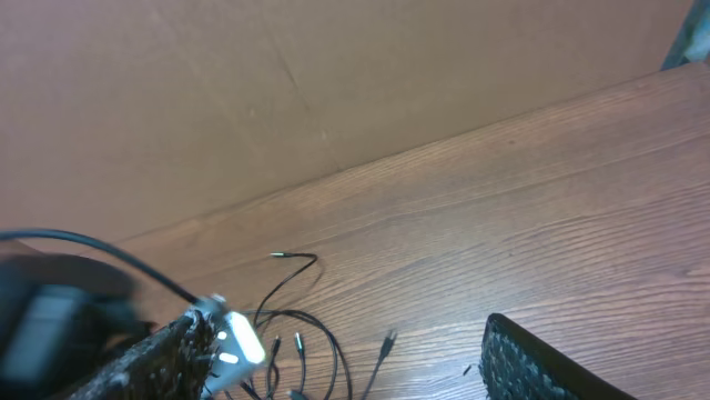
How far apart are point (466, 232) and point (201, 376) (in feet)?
1.98

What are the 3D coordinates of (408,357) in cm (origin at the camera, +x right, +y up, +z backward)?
(8.9, -24.8, -56.1)

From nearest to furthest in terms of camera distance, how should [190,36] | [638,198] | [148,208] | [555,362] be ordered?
[555,362]
[190,36]
[638,198]
[148,208]

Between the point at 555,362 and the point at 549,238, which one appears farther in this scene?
the point at 549,238

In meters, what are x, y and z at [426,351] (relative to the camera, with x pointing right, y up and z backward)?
(0.116, -0.238, -0.556)

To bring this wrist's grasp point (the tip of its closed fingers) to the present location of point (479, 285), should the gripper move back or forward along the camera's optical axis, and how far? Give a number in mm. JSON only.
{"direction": "forward", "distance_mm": 491}

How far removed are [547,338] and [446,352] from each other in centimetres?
14.5

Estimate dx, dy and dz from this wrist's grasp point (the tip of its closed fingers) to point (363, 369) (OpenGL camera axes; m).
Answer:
(0.018, -0.238, -0.477)

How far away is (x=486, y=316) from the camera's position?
0.56 m

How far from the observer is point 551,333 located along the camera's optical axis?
0.52 metres

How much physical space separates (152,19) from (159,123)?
0.651 feet

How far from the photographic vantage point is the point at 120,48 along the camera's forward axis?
0.54 meters

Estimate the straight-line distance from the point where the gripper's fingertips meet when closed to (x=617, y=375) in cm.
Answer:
54.8

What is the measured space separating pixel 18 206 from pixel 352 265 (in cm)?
75.1

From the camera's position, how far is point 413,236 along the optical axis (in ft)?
2.20

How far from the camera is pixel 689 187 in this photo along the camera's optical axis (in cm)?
56.4

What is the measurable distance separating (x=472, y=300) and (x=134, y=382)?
1.904 feet

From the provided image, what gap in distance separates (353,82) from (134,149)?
0.44 m

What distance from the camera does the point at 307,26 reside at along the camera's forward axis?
552 mm

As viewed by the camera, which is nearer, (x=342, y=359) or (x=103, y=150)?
(x=342, y=359)

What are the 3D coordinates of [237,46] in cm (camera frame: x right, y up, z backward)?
(-17.9, 23.9, -56.4)

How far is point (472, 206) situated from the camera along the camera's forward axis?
0.67m

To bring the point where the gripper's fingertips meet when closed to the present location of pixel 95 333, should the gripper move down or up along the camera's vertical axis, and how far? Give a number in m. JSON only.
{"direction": "down", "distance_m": 0.036}

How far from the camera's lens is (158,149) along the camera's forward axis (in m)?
0.70

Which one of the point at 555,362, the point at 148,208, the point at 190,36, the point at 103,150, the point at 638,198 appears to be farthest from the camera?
the point at 148,208

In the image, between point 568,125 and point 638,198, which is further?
point 568,125

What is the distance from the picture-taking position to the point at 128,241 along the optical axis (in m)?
0.92
